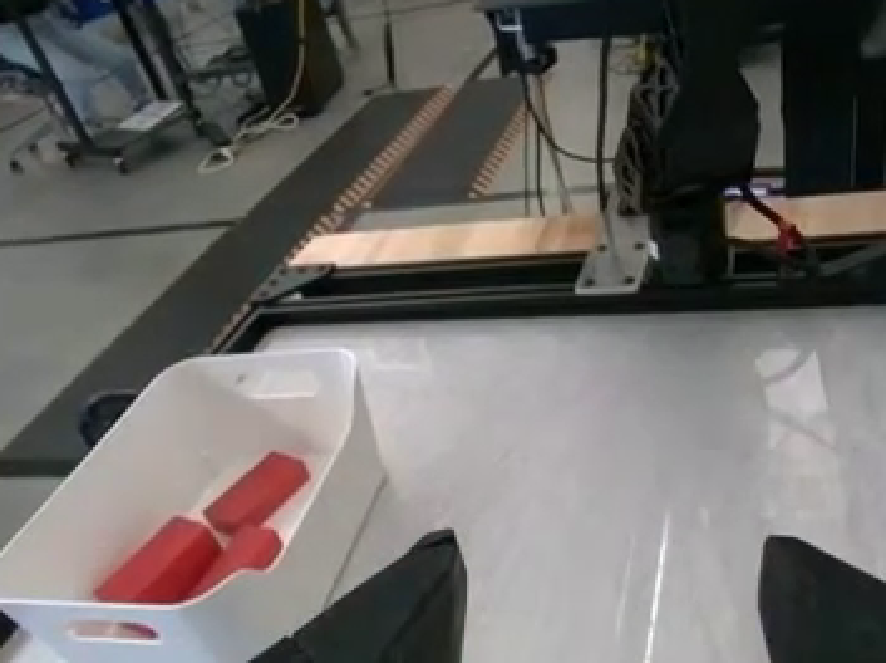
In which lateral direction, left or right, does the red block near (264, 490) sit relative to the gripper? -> The answer is left.
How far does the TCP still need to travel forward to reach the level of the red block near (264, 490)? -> Around 360 mm forward.
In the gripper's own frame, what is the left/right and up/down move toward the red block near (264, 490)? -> It's 182 mm left and 152 mm down.
